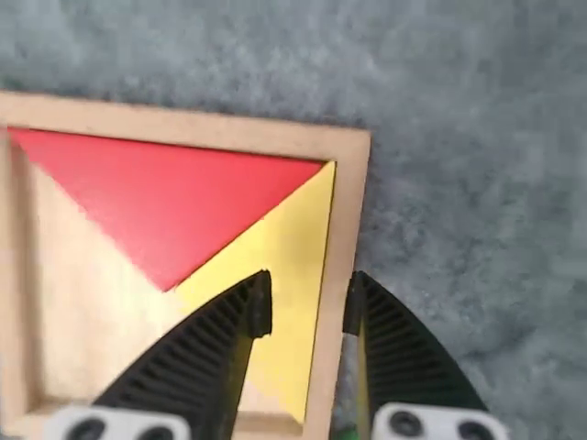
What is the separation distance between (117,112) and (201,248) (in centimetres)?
4.8

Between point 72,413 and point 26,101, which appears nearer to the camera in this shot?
point 72,413

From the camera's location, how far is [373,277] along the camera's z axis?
0.148 m

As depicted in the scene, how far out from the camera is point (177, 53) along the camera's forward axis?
129 millimetres

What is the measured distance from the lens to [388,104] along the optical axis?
0.437 feet

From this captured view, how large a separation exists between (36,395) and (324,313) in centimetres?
11.1

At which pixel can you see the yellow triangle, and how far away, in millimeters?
(293, 258), 136 millimeters

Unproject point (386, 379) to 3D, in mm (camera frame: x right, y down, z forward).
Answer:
(17, 33, 85)

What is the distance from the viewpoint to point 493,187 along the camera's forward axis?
0.459 feet

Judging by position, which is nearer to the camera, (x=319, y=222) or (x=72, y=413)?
(x=72, y=413)

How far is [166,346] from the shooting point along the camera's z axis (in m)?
0.093

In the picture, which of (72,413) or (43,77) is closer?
(72,413)

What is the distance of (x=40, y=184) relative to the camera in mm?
136

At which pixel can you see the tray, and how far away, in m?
(348, 228), 0.134 m

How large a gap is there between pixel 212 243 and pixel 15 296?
0.240 feet

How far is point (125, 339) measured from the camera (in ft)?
0.492

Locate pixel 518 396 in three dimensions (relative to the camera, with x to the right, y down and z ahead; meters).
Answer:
(0.083, 0.067, 0.159)

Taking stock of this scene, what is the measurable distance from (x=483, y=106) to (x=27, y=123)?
0.142 metres

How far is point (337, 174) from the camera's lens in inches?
5.09

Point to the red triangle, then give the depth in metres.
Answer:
(175, 197), 0.130 metres
